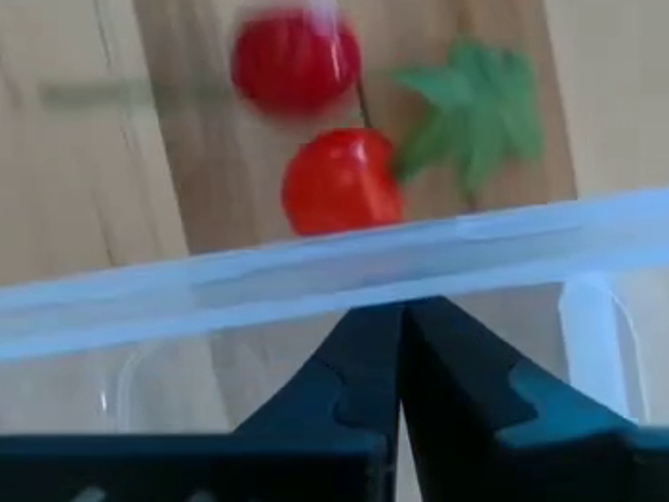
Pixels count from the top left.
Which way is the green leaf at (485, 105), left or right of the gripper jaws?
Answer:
To grasp the green leaf at (485, 105), the jaws have to slide right.
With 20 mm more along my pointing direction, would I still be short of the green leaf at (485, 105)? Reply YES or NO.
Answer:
YES
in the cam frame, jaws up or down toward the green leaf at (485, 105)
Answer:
In the camera picture, the vertical way to aim at the green leaf at (485, 105) is up.
